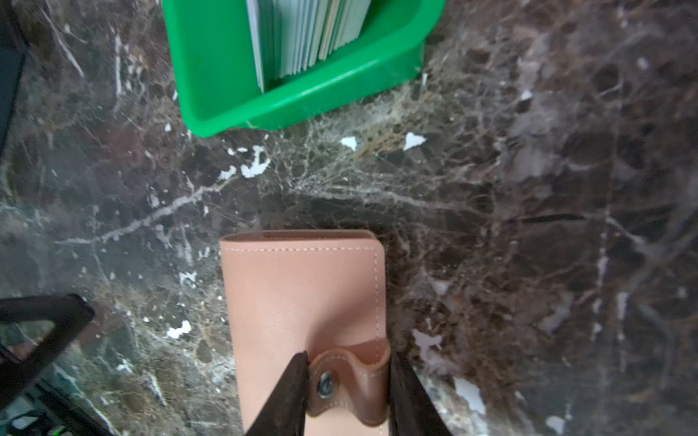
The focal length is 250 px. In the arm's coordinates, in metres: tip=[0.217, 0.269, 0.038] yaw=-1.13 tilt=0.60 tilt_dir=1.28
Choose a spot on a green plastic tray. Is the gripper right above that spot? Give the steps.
Green plastic tray: at (294, 93)
Spot straight below the gripper: (343, 366)
Error right in the picture ≈ -0.007 m
Error up in the picture ≈ 0.089 m
Picture right, in the arm's axes = (cos(yaw), sin(yaw)) = (cos(-1.13), sin(-1.13)) = (0.427, -0.904)
Picture up, in the arm's axes = (-sin(yaw), cos(yaw)) = (0.904, 0.427)
Move = error right × picture right + error up × picture up = -0.007 × (0.427, -0.904) + 0.089 × (0.904, 0.427) = (0.077, 0.044) m
New position = tip + move = (0.217, 0.269) + (0.077, 0.044) = (0.294, 0.313) m
Length of the move = √(0.077² + 0.044²) = 0.089 m
Lined up (within 0.02 m)? 0.089 ≥ 0.02, so no
